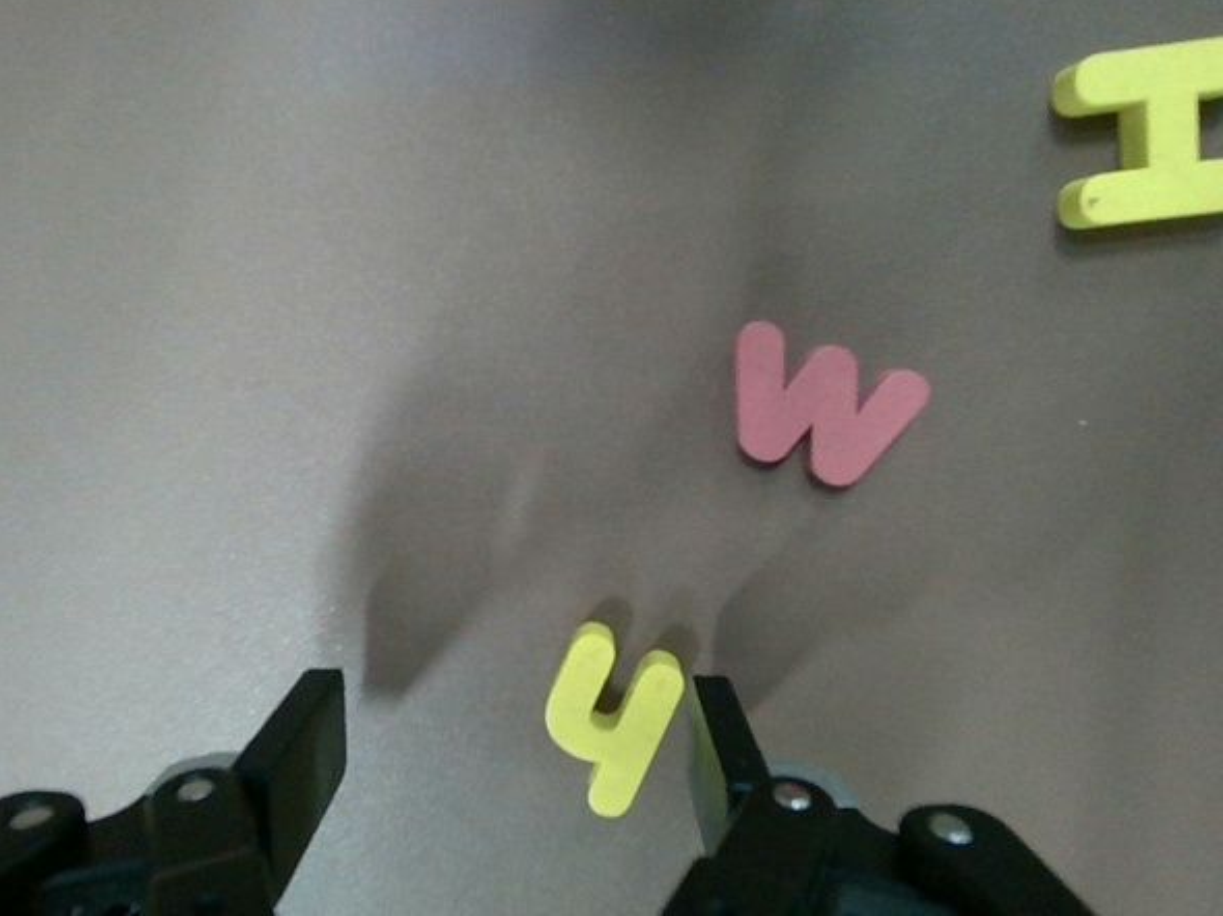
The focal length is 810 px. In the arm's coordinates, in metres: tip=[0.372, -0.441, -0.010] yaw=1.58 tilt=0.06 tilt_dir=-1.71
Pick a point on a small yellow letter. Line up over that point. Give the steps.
Small yellow letter: pixel (622, 738)
Going straight down, the gripper lands at: (515, 731)
Error right in the image ≈ 0.022 m
Error up in the image ≈ 0.002 m
Image right, in the arm's axes = (cos(yaw), sin(yaw)) = (cos(1.58), sin(1.58)) = (-0.009, 1.000)
Image up, in the arm's axes = (-sin(yaw), cos(yaw)) = (-1.000, -0.009)
Move = error right * image right + error up * image up = 0.022 * (-0.009, 1.000) + 0.002 * (-1.000, -0.009) = (-0.002, 0.022) m
New position = tip + move = (0.372, -0.441) + (-0.002, 0.022) = (0.370, -0.419) m
Length of the move = sqrt((-0.002)^2 + 0.022^2) = 0.022 m
Lined up already (within 0.02 m)? 0.022 >= 0.02, so no
